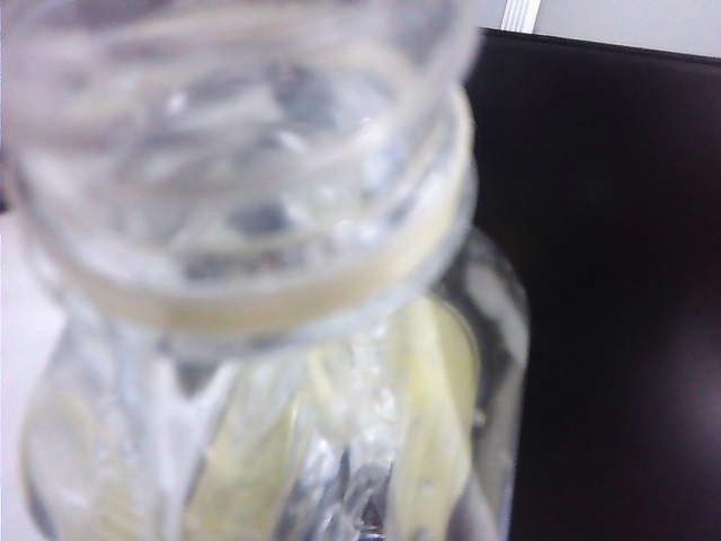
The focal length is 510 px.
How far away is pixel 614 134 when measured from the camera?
0.637 ft

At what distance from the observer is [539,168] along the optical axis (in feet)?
0.675

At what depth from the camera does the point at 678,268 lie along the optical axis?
7.54 inches

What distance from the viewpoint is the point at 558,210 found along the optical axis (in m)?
0.205

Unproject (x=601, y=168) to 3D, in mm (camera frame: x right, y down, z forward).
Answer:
(90, -38, 197)

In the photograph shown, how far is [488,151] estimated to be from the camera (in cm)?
21.2

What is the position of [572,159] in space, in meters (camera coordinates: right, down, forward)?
(0.080, -0.043, 0.201)

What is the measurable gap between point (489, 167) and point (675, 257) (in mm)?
77

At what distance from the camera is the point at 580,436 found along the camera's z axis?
0.697 ft

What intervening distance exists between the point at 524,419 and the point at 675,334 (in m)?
0.068

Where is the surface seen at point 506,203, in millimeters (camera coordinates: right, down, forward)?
(58, -27, 212)

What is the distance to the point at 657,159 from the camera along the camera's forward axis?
0.190 metres

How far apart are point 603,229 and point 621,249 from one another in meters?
0.010

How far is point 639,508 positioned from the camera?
0.207 m

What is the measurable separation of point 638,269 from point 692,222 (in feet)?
0.081

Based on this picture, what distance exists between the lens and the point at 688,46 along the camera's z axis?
28.3cm

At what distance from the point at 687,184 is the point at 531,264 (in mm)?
62
